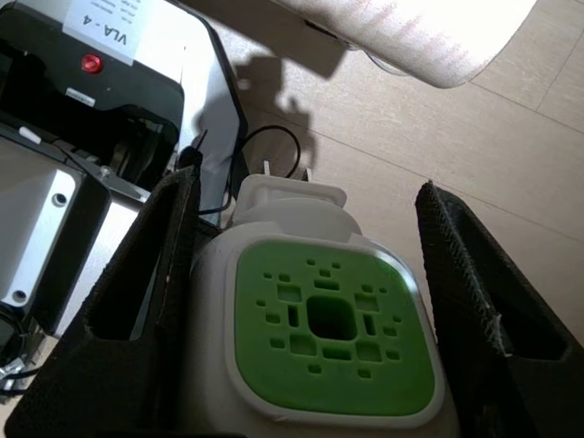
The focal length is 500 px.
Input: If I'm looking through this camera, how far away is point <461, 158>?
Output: 108 cm
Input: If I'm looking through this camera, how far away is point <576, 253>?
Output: 117 cm
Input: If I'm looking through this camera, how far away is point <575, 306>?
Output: 123 cm
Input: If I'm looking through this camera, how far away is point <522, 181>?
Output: 110 cm
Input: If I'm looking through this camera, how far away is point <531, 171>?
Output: 109 cm
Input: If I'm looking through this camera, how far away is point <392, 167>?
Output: 110 cm
